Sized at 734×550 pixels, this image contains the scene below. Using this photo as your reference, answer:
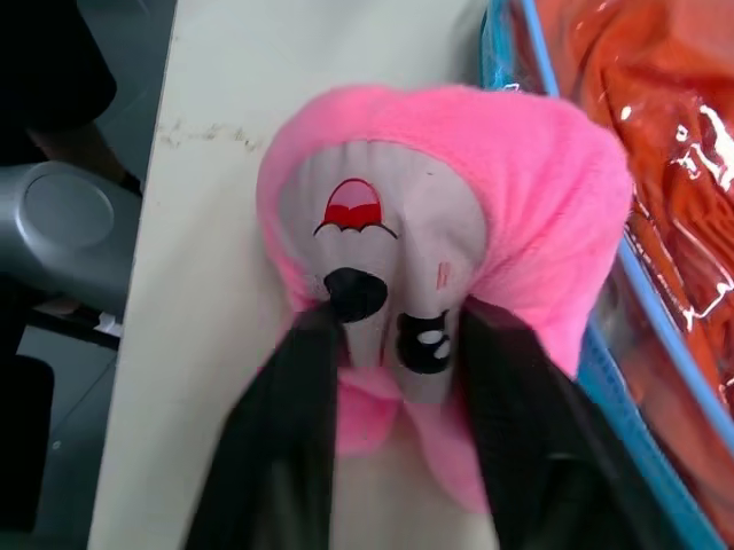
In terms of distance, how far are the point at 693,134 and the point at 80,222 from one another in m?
0.345

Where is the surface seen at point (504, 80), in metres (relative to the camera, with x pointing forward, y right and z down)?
(0.150, 0.047, -0.064)

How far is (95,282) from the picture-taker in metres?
0.315

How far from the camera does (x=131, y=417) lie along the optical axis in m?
0.127

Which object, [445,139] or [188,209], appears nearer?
[445,139]

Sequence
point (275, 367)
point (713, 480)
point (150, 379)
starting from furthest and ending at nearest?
1. point (150, 379)
2. point (713, 480)
3. point (275, 367)

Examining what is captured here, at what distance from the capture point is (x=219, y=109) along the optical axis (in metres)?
0.182

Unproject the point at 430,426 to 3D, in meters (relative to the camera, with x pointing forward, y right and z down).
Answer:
(0.093, 0.014, 0.031)

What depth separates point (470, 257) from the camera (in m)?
0.083

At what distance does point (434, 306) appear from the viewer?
8.1 cm

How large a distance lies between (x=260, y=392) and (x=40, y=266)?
0.298 meters

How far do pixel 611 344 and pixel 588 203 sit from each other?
0.047 meters

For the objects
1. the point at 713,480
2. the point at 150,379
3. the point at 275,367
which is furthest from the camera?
the point at 150,379

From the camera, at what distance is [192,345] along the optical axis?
0.453 feet

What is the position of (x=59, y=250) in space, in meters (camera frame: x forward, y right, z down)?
(0.299, -0.200, -0.015)

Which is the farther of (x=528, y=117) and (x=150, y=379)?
(x=150, y=379)

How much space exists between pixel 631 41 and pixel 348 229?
0.421 feet

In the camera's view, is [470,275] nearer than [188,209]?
Yes

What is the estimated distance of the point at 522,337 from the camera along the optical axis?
0.073m

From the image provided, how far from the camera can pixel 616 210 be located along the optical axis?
3.51 inches

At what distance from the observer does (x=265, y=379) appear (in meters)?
0.071

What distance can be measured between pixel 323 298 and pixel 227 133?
0.112m
